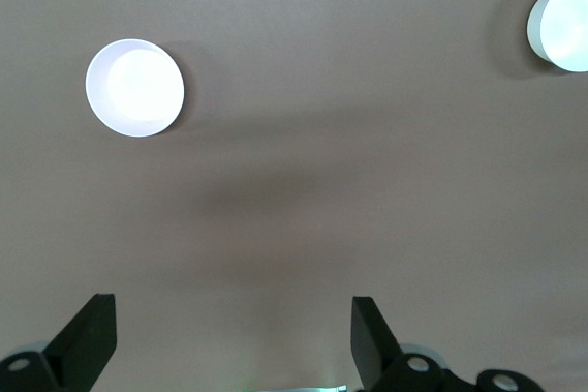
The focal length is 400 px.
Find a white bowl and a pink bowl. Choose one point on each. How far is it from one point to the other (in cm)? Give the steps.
White bowl: at (562, 21), depth ≈ 47.0 cm
Pink bowl: at (134, 88), depth ≈ 52.8 cm
Difference in the image plane ≈ 52.9 cm
Depth difference = 52.8 − 47.0 = 5.8 cm
Total distance = √(difference in the image plane² + depth difference²) = √(52.9² + 5.8²) = 53.2 cm
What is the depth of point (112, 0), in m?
0.498
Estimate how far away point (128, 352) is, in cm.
65.5
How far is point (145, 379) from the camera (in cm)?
67.2
